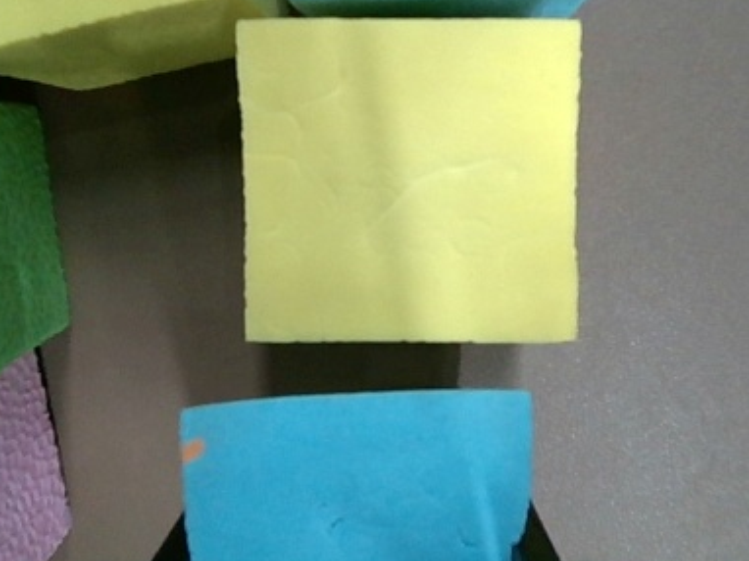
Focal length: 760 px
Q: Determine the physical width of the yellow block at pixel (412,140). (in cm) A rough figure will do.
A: About 6 cm.
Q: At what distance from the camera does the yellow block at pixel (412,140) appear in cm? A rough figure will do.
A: About 14 cm.
